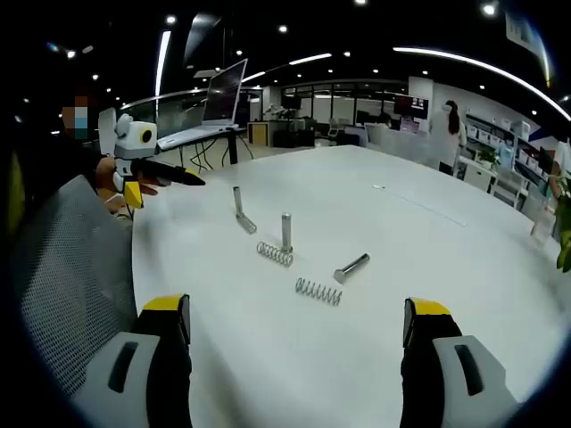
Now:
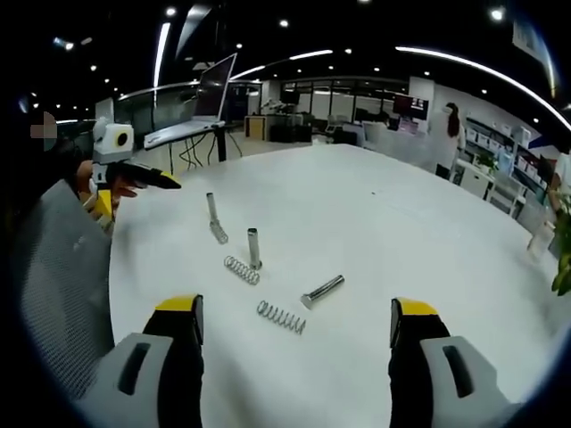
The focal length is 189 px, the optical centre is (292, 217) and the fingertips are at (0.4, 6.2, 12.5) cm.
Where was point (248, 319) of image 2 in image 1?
[283, 299]
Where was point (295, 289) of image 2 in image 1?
[325, 268]
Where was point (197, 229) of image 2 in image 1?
[223, 222]
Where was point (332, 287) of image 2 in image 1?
[360, 264]
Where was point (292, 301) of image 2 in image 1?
[325, 278]
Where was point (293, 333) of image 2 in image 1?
[330, 305]
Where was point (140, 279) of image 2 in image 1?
[165, 272]
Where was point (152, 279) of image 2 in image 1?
[180, 269]
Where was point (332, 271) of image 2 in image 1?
[357, 252]
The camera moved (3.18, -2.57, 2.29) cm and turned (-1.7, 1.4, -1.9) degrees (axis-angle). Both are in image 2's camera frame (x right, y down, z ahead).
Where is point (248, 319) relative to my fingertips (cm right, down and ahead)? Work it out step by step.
In image 1: (283, 299)
Lens distortion: too large to triangulate
Depth by eye ≈ 17.4 cm
Right of the camera ≈ -4.6 cm
Down from the camera ≈ 10.8 cm
Offset = (right, down, depth) − fingertips = (-4.6, 10.8, 17.4) − (0.4, 6.2, 12.5) = (-5.0, 4.6, 4.9) cm
Between the fingers? no
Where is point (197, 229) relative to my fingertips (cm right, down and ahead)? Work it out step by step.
In image 1: (223, 222)
Lens distortion: too large to triangulate
Depth by eye ≈ 30.0 cm
Right of the camera ≈ -16.5 cm
Down from the camera ≈ 2.1 cm
Offset = (right, down, depth) − fingertips = (-16.5, 2.1, 30.0) − (0.4, 6.2, 12.5) = (-16.9, -4.1, 17.5) cm
Between the fingers? no
